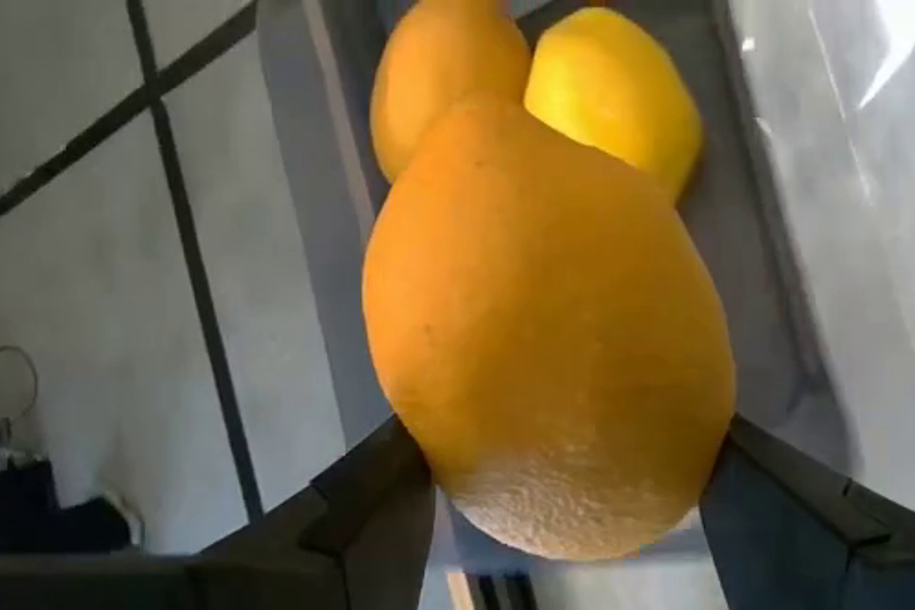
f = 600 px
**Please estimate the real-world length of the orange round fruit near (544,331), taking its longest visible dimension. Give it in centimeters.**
Estimated 7.0 cm.

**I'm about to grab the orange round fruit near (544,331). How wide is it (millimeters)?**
Maybe 49 mm.

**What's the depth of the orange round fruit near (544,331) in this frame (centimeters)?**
The orange round fruit near (544,331) sits about 7.8 cm away.

